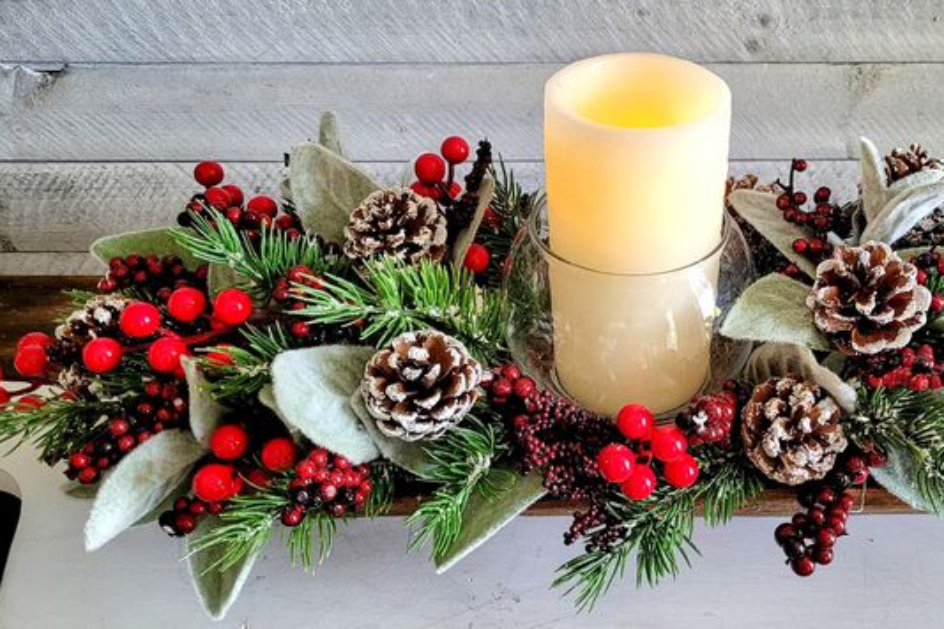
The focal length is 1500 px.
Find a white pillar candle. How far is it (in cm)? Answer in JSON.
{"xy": [633, 227], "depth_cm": 57.6}
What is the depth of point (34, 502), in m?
0.671
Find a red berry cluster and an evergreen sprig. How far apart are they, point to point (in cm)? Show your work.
Red berry cluster: at (821, 516), depth: about 59.8 cm
Evergreen sprig: at (409, 304), depth: about 62.3 cm
Offset across the image: about 18.8 cm
Depth offset = 62.3 - 59.8 = 2.5 cm
Total distance = sqrt(offset across the image^2 + depth offset^2) = sqrt(18.8^2 + 2.5^2) = 19.0 cm
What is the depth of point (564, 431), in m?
0.609
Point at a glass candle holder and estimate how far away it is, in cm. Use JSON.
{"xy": [624, 324], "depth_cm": 61.0}
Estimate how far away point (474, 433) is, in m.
0.601
